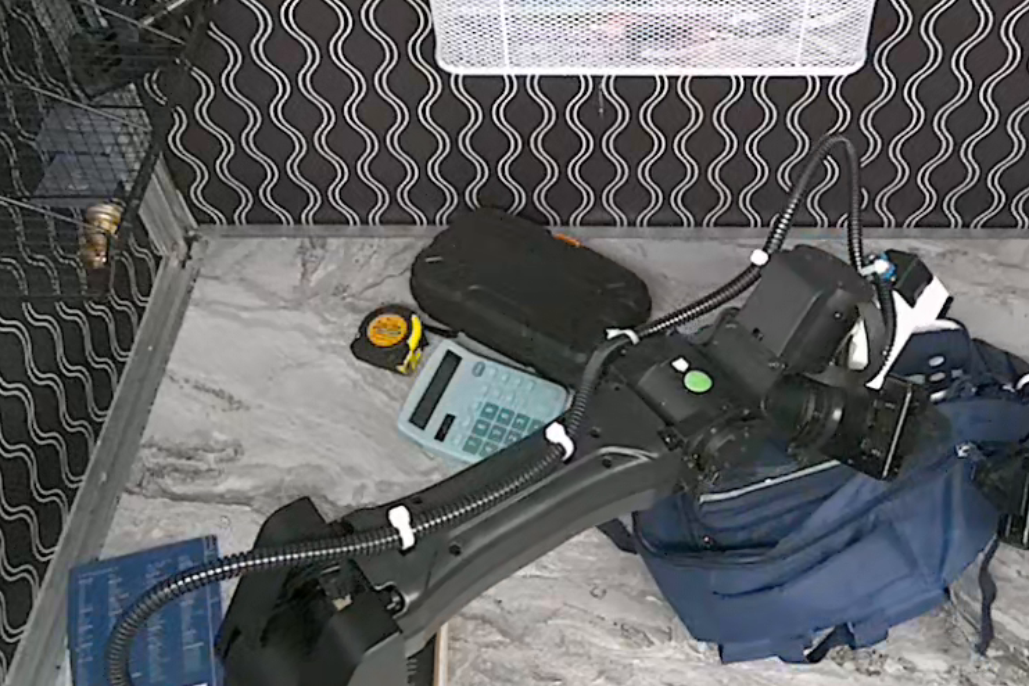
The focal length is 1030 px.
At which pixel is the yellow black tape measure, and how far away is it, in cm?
(394, 337), 109.0 cm
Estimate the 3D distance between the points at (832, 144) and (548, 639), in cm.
52.2
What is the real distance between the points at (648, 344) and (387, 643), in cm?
24.9
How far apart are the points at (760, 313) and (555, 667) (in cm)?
44.2
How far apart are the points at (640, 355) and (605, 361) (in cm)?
2.0
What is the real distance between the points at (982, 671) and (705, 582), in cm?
31.4
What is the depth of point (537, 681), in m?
0.896
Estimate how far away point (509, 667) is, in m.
0.904
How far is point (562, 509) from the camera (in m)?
0.525
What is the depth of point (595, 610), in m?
0.938
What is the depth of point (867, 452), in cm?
67.9
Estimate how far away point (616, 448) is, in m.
0.544
